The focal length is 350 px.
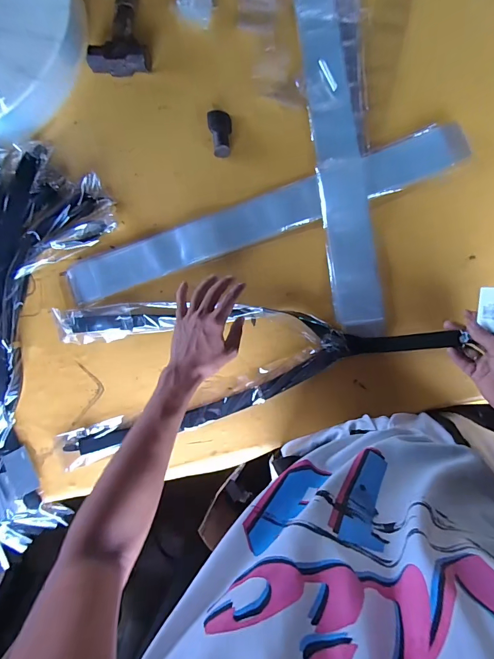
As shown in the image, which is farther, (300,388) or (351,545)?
(300,388)

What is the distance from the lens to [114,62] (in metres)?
0.596

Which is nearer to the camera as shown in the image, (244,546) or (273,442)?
(244,546)

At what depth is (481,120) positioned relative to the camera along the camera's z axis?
22.00 inches

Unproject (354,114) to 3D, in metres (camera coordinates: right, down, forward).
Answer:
(0.178, -0.357, 0.585)

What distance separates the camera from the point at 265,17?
0.608 metres

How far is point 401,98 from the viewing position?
0.589m

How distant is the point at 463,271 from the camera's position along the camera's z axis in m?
0.554

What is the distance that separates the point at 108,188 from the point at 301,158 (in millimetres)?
332

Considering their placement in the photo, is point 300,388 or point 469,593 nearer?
point 469,593

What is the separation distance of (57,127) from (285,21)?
436 millimetres

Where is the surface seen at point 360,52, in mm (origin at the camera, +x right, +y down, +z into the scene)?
(190, -463, 589)

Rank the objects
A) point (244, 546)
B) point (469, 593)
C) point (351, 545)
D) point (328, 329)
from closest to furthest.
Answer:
point (469, 593)
point (351, 545)
point (244, 546)
point (328, 329)

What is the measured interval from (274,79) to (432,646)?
70.8 centimetres

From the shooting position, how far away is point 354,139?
22.83 inches

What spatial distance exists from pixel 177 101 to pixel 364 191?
353 mm

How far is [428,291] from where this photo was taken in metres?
0.559

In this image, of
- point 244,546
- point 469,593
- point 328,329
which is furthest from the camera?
point 328,329

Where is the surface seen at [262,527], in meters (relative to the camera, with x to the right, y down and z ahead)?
(0.013, 0.167, 0.296)

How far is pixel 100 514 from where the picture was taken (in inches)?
14.57

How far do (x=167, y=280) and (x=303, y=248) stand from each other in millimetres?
233

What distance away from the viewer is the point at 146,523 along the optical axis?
39.4 centimetres

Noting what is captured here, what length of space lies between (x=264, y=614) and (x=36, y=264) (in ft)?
1.965
